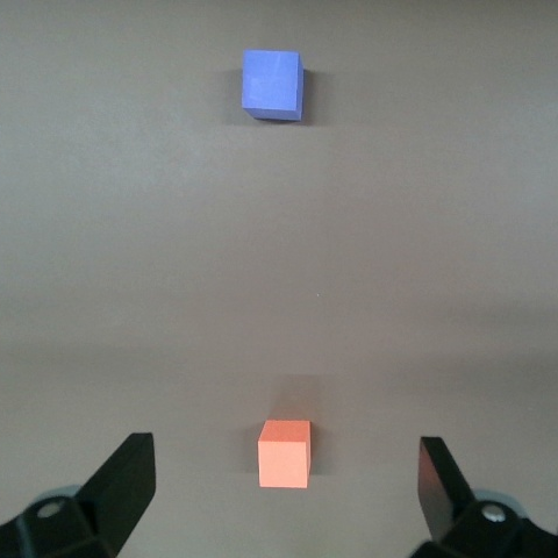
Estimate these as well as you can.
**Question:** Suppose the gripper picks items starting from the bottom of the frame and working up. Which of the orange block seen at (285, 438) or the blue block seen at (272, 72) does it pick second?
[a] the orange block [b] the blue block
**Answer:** [b] the blue block

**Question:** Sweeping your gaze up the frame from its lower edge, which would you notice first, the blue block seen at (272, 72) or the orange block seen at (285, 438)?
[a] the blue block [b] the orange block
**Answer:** [b] the orange block

